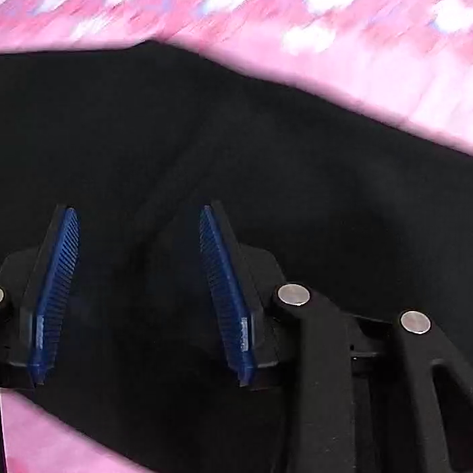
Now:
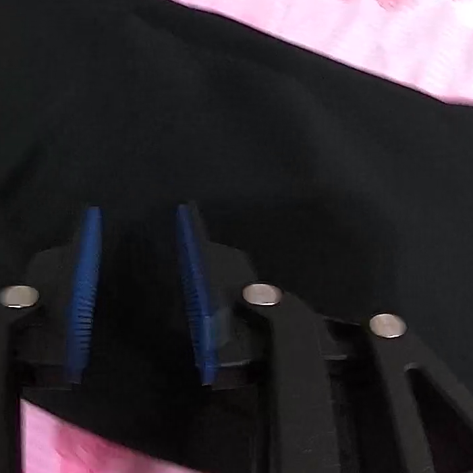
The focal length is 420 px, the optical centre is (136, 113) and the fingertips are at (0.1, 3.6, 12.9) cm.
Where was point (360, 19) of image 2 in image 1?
[438, 77]
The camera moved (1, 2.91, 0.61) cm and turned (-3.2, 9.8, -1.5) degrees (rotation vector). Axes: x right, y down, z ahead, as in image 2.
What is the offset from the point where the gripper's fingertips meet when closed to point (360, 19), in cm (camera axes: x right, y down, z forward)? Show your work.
In image 1: (438, 77)
Lens distortion: too large to triangulate
Depth by eye ≈ 23.6 cm
Right of the camera ≈ 14.3 cm
Down from the camera ≈ -6.0 cm
Offset = (right, down, depth) − fingertips = (14.3, -6.0, 23.6) − (0.1, 3.6, 12.9) = (14.2, -9.6, 10.7) cm
Would closing now pinch that exact spot? no
